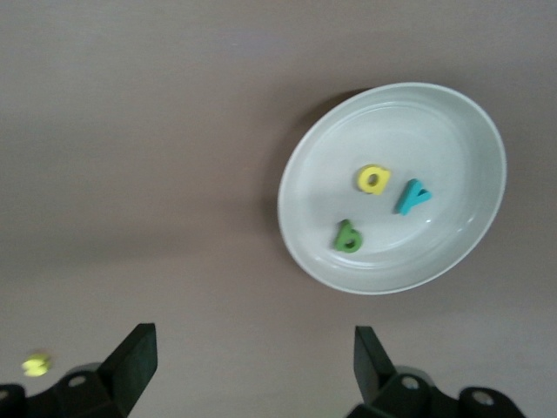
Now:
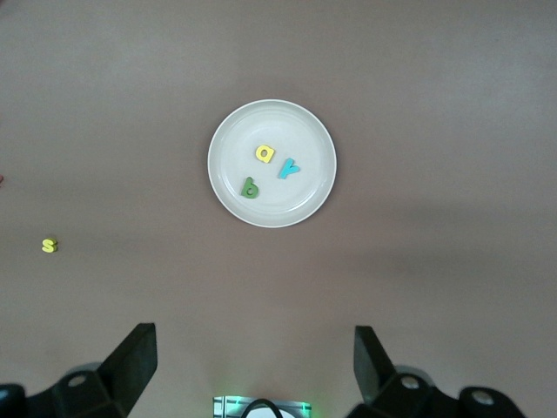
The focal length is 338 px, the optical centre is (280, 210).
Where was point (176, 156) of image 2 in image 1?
[215, 203]
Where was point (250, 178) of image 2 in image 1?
[347, 222]
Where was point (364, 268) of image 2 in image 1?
[512, 312]
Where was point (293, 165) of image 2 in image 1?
[420, 191]
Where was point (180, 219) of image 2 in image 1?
[235, 293]
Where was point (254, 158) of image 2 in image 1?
[355, 189]
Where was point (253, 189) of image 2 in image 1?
[353, 238]
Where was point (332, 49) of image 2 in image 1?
out of view
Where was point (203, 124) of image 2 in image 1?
[257, 142]
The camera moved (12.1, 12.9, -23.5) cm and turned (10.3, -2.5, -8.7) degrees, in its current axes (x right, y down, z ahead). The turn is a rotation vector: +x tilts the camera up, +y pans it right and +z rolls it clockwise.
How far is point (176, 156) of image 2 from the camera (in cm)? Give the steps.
In image 1: (215, 203)
Lens distortion: small
Without the rotation = (215, 203) rotated by (-10.3, 2.5, 8.7) degrees = (227, 255)
Disparity in y = 255 − 156 = 99 px
Pixels from centre = 255 − 210 = 45 px
Depth = (focal length × move down − pixels from centre × move ahead) ÷ disparity = (338 × 12.9 − 45 × (-23.5)) ÷ 99 = (4360.2 − (-1057.5)) ÷ 99 = 5417.7 ÷ 99 = 54.7 cm
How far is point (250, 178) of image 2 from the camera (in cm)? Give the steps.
In image 1: (347, 222)
Lens distortion: small
Without the rotation = (347, 222) rotated by (-10.3, 2.5, 8.7) degrees = (357, 296)
Disparity in y = 296 − 178 = 118 px
Pixels from centre = 296 − 210 = 86 px
Depth = (focal length × move down − pixels from centre × move ahead) ÷ disparity = (338 × 12.9 − 86 × (-23.5)) ÷ 118 = (4360.2 − (-2021)) ÷ 118 = 6381.2 ÷ 118 = 54.1 cm
